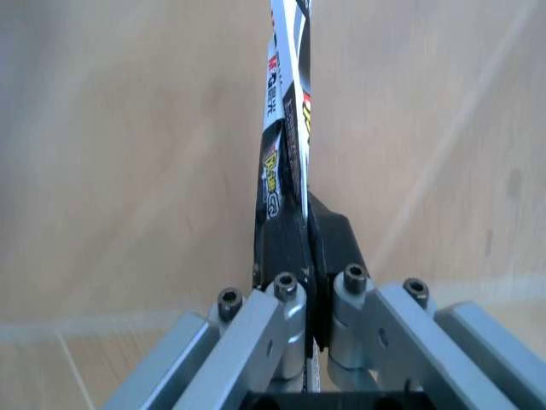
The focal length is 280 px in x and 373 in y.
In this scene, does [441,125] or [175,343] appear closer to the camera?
[175,343]

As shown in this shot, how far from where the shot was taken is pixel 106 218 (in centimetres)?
23.1

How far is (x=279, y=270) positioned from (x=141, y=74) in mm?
255

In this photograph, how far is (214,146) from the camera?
0.237 meters

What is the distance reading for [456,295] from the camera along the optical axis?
17.5 cm

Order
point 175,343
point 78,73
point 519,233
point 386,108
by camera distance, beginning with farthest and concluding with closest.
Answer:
1. point 78,73
2. point 386,108
3. point 519,233
4. point 175,343

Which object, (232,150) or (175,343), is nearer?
(175,343)

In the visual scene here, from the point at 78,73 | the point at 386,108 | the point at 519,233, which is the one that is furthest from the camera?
the point at 78,73

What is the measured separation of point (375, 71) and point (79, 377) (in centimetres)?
29.2

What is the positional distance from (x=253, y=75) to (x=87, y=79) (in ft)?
0.600

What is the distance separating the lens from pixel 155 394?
0.061 meters

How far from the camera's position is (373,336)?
0.268ft

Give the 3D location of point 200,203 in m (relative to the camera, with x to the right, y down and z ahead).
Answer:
(-0.057, -0.003, 0.222)

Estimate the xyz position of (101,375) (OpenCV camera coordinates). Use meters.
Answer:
(-0.119, 0.088, 0.192)

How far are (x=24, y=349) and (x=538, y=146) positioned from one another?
0.397 metres

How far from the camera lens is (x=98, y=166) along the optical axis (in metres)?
0.250

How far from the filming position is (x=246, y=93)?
0.249 m

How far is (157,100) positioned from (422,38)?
0.813 ft

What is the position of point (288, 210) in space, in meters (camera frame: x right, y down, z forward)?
(0.008, 0.001, 0.119)

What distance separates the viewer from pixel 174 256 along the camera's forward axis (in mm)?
211

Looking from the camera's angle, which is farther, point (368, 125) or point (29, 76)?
point (29, 76)

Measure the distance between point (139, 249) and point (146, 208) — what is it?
0.087 feet

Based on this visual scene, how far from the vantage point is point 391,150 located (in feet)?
0.698
